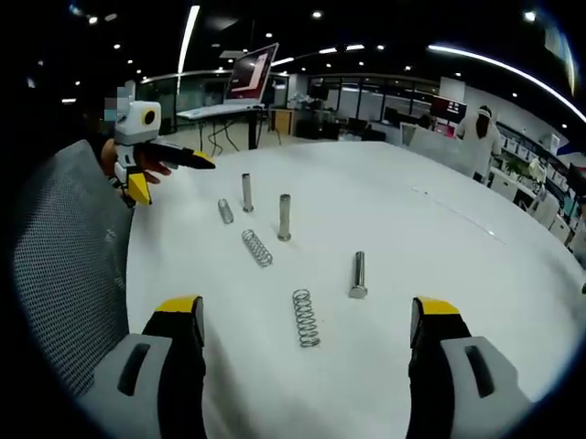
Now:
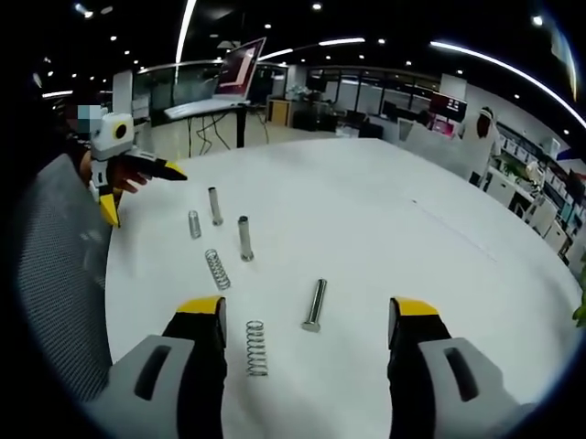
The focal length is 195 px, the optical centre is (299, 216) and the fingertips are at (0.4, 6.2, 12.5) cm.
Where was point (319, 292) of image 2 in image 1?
[359, 262]
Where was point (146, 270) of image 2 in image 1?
[175, 254]
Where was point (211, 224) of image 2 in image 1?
[241, 211]
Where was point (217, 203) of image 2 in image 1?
[250, 190]
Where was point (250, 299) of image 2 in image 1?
[293, 272]
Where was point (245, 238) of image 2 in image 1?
[285, 217]
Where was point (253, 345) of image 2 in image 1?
[301, 314]
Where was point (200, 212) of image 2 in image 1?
[230, 200]
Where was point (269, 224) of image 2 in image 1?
[299, 210]
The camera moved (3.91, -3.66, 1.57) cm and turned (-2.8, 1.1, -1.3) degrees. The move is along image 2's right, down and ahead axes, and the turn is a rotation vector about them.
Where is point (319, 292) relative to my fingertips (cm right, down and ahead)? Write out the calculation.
In image 1: (359, 262)
Lens distortion: small
Without the rotation = (359, 262) rotated by (2.8, -1.1, 1.3) degrees = (353, 253)
Parallax in y = 253 - 292 = -39 px
Pixels from centre = 253 - 216 = 37 px
Depth = (focal length * move down - pixels from centre * move ahead) / parallax = (195 * (-3.66) - 37 * 1.57) / (-39) = (-713.7 - 58.09) / (-39) = -771.79 / (-39) = 19.8 cm
Right of the camera ~ 2.1 cm
Down from the camera ~ 8.2 cm
From the fingertips = (right, down, depth) - fingertips = (2.1, 8.2, 19.8) - (0.4, 6.2, 12.5) = (1.7, 2.0, 7.3) cm
Is that point where the fingertips would close? no
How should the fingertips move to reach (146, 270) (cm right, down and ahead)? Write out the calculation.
In image 1: (175, 254)
Lens distortion: too large to triangulate
Depth by eye ~ 18.3 cm
Right of the camera ~ -19.4 cm
Down from the camera ~ 6.9 cm
From the fingertips = (right, down, depth) - fingertips = (-19.4, 6.9, 18.3) - (0.4, 6.2, 12.5) = (-19.8, 0.7, 5.8) cm
Is that point where the fingertips would close? no
